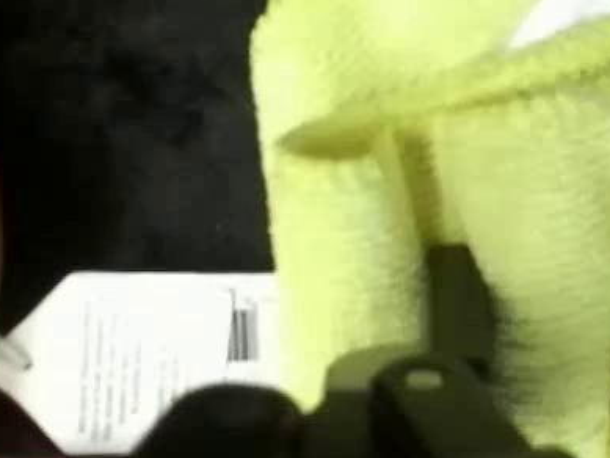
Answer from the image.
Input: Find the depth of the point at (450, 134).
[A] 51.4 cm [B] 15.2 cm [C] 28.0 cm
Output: [B]
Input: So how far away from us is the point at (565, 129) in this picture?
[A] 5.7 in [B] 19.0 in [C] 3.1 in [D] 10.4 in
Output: [A]
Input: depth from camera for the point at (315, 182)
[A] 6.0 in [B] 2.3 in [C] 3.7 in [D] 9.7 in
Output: [A]
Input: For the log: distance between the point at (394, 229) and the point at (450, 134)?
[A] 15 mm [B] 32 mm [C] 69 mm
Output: [A]
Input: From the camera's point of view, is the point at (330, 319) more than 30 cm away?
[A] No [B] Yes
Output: [A]
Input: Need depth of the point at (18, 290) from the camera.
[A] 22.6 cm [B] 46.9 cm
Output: [A]
